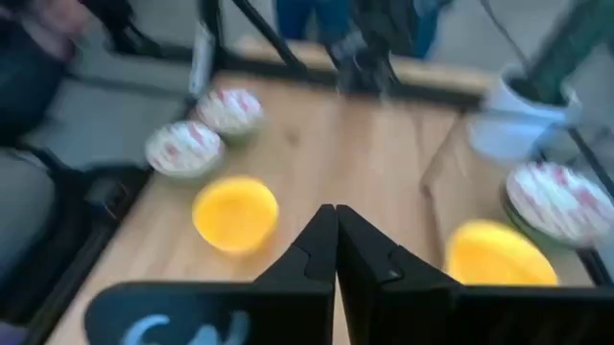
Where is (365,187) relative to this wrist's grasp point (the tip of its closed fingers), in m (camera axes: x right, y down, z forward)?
(0.093, 0.017, 0.458)

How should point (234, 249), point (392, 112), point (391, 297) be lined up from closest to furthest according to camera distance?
point (391, 297)
point (234, 249)
point (392, 112)

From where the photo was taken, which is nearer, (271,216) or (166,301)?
(166,301)

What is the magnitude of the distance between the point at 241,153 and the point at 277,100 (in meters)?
0.199

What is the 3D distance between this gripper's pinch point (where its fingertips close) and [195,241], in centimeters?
43.0

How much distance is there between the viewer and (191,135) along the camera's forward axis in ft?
1.967

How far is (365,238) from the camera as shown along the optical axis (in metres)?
0.077

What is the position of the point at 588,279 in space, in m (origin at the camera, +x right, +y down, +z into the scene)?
(0.430, 0.171, 0.470)

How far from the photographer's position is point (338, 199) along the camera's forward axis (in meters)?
0.547

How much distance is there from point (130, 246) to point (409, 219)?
446mm

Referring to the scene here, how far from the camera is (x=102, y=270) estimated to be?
44.1 centimetres

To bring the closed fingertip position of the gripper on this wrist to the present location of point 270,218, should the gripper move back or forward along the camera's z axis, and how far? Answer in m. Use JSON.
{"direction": "forward", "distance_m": 0.378}

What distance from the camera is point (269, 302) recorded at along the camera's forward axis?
33mm

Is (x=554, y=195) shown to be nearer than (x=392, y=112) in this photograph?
Yes

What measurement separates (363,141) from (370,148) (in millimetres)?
24

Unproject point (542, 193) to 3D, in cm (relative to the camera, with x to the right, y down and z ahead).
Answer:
(40.1, 4.3, 52.4)

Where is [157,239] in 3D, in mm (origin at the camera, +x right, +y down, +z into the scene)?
(-236, 111, 482)

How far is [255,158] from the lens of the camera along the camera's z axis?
0.605 m

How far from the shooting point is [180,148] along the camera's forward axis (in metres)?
0.575

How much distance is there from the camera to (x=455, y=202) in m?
0.556

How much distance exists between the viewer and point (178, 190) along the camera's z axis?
54.8cm

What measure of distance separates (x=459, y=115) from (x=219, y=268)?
0.641 metres

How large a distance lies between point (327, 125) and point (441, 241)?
1.109 feet

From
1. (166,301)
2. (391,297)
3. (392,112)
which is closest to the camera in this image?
(166,301)

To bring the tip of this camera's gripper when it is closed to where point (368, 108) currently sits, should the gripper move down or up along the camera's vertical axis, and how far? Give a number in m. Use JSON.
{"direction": "up", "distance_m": 0.162}

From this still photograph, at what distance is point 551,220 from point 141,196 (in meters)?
0.680
